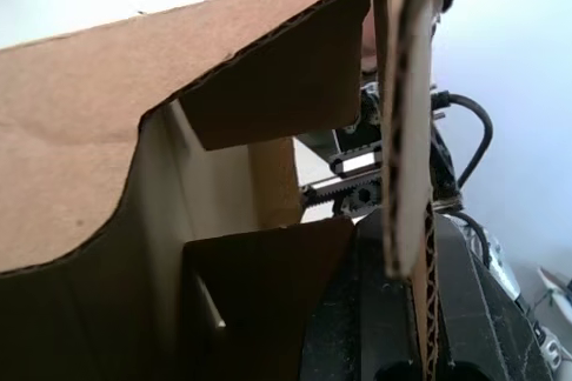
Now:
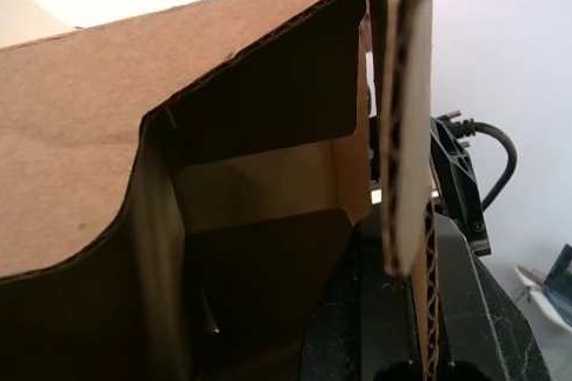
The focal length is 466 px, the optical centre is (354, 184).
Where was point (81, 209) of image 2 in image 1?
on the gripper
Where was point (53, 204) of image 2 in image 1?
on the gripper
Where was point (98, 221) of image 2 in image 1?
on the gripper
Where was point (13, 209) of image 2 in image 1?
on the gripper
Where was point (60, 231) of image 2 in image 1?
on the gripper
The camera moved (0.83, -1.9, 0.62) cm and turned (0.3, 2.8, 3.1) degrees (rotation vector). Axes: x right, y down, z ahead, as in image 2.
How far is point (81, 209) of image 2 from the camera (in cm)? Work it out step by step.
Match in image 1: it moves with the camera, so can't triangulate
Depth ≈ 5.2 cm
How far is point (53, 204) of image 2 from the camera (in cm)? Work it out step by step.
Match in image 1: it moves with the camera, so can't triangulate
Depth ≈ 5.3 cm
